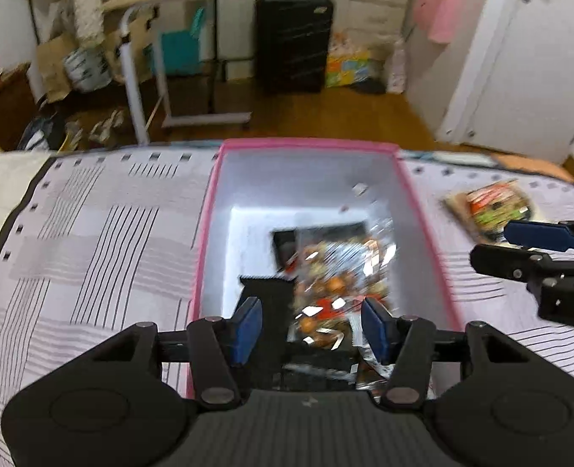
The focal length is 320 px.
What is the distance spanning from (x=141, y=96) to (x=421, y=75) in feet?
4.402

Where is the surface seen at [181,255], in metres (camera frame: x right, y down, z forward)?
(-0.125, 0.026, 0.360)

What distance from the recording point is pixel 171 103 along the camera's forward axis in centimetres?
127.3

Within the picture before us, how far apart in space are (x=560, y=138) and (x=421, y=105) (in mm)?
876

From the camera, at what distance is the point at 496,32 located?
86.0 centimetres

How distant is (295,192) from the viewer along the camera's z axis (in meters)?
0.397

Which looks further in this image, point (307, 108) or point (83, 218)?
point (307, 108)

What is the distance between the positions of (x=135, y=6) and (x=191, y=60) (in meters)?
0.673

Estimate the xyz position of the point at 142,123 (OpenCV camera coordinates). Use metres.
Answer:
(-0.447, -0.334, 0.856)

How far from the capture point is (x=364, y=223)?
0.405 metres

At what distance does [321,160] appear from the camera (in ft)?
1.182

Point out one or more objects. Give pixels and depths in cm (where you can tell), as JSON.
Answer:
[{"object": "bed cover", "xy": [94, 240], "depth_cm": 36.4}, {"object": "pink box", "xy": [206, 232], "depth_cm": 26.5}, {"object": "clear nut snack bag", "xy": [337, 278]}, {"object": "black packet", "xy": [269, 304]}]

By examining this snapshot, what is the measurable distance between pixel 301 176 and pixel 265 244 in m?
0.093

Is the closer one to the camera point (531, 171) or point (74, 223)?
point (74, 223)

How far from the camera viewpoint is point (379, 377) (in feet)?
0.767

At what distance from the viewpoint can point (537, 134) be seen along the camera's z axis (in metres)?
1.212

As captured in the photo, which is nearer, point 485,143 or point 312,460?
point 312,460

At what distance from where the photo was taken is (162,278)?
336 millimetres
